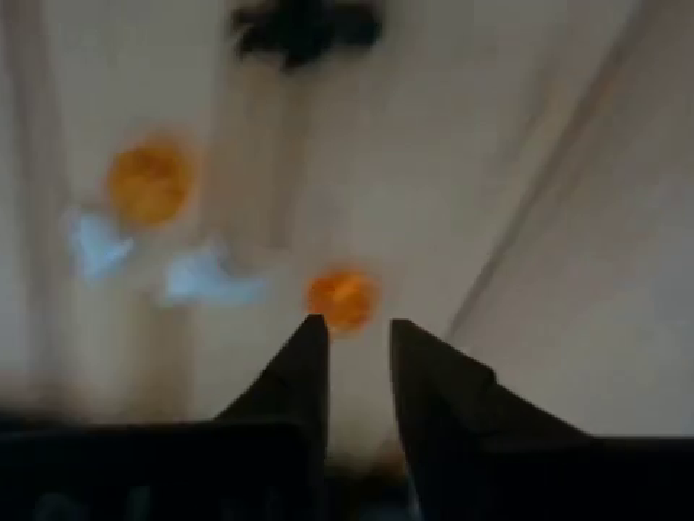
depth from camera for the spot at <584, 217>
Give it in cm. About 13.6 centimetres
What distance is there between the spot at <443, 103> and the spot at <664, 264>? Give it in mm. About 88 millimetres
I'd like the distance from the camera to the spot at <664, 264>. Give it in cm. About 14.4 centimetres
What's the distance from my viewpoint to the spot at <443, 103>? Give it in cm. About 11.9 centimetres
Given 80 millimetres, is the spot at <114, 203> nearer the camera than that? No
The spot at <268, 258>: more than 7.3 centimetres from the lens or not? Yes
